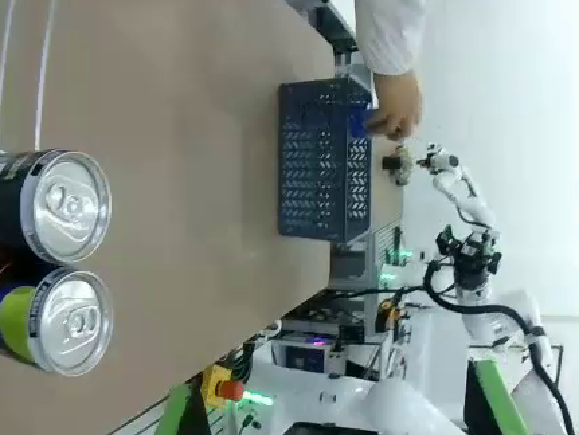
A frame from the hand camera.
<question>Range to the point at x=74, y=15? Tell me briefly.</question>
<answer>About 38.9 cm.</answer>
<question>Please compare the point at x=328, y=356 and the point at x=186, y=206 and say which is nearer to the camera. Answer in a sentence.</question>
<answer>The point at x=186, y=206 is closer to the camera.</answer>
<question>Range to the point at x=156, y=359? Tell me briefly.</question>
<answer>Depth: 53.6 cm.</answer>
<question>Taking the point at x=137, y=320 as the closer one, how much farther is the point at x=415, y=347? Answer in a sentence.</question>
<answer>The point at x=415, y=347 is farther by 231.0 cm.</answer>
